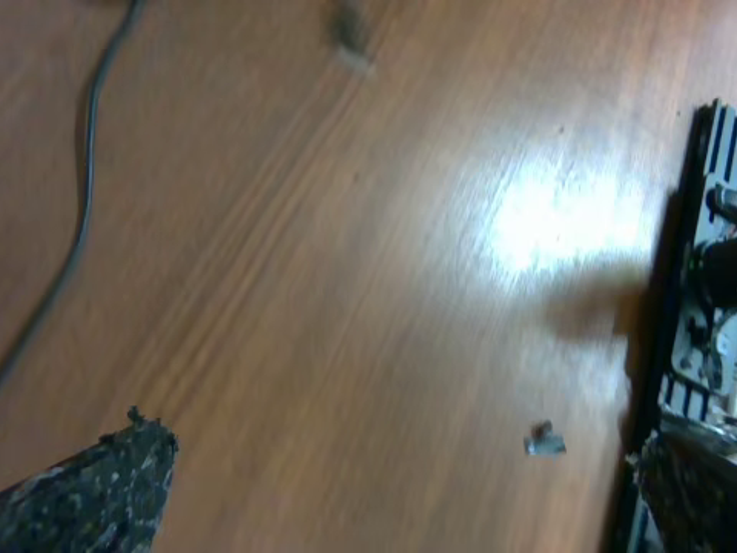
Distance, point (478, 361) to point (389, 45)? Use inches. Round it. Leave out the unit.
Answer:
10
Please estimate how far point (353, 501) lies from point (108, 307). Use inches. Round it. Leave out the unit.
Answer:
8
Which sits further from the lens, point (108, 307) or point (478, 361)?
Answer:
point (478, 361)
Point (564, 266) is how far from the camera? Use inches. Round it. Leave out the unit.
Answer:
16
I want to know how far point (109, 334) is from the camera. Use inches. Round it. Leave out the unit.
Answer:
12
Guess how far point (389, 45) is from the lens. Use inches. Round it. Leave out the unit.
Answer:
16
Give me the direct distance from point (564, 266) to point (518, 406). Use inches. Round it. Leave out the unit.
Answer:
5
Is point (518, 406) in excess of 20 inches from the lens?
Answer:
nope
